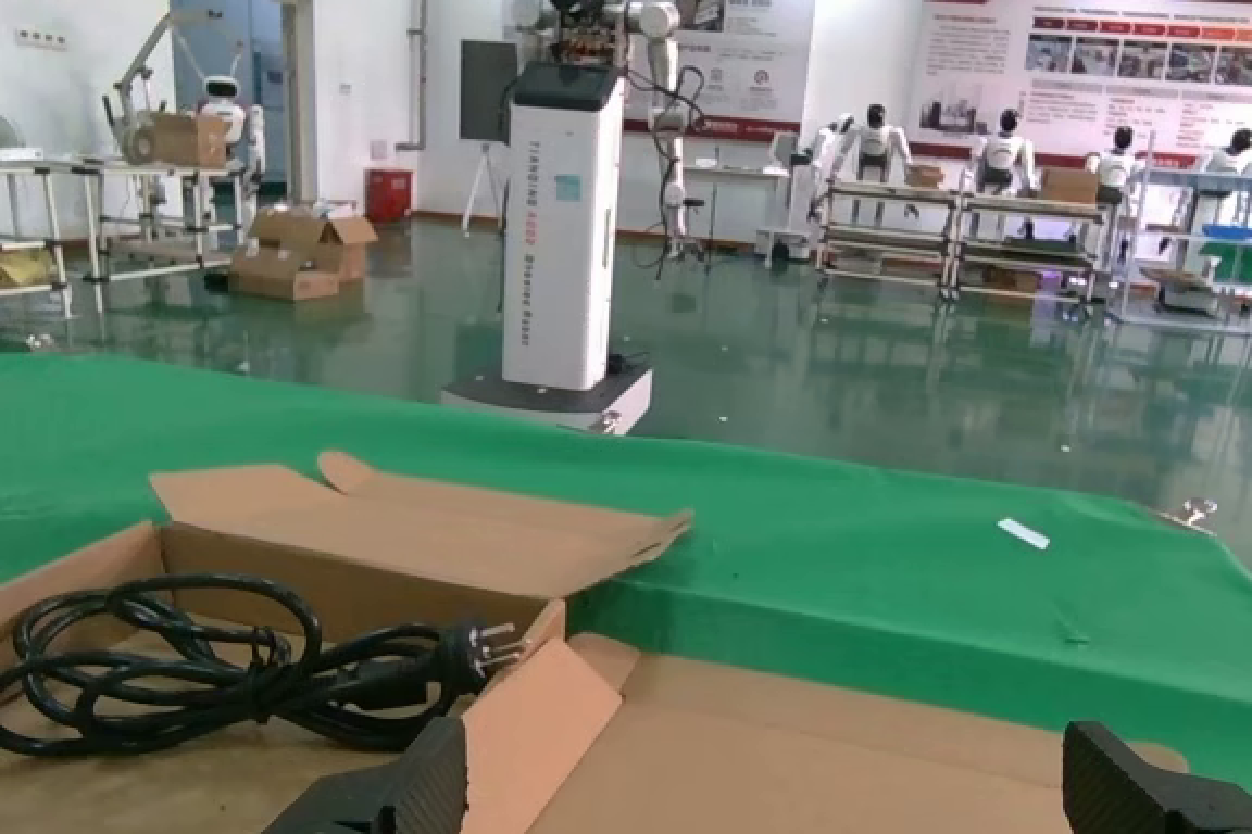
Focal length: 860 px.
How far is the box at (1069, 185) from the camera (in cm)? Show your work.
Real size: about 34.2 cm
Edge pixels: (1043, 182), (1097, 189)
Apparent size = sqrt((1097 - 1043)^2 + (189 - 182)^2) = 54 px
Distance = focal length * real size / apparent size = 860 * 34.2 / 54 = 544.7 cm
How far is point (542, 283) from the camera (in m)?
2.554
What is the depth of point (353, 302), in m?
4.691
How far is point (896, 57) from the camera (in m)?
6.219
